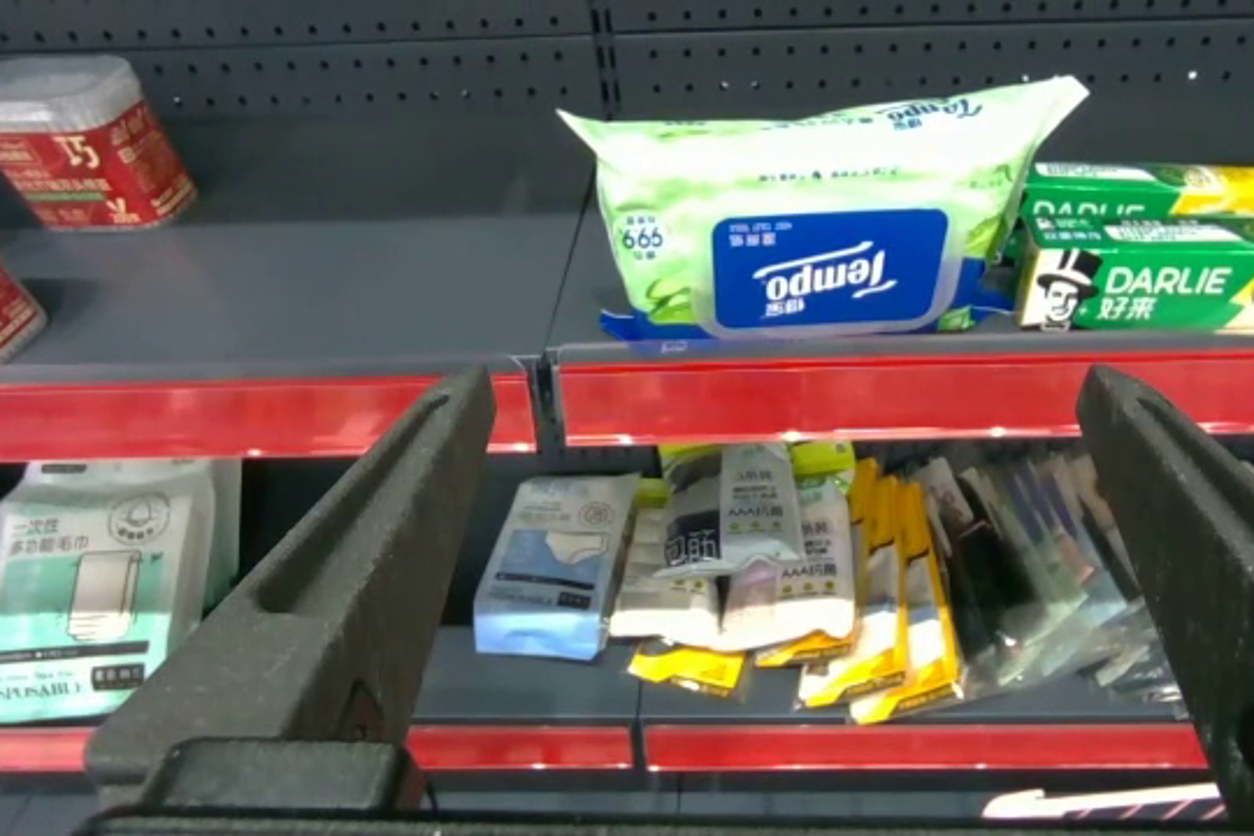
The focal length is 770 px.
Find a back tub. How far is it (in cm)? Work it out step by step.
Position in the image: (77, 140)
Opposite edges: (90, 56), (90, 228)
Size in pixels = 228 − 56 = 172 px
Physical size ≈ 10.0 cm
Distance from the camera = focal length × physical size / size in pixels = 770 × 10.0 / 172 = 44.8 cm
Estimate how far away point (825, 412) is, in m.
0.348
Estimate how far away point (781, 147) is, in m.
0.282
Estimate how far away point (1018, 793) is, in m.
0.746
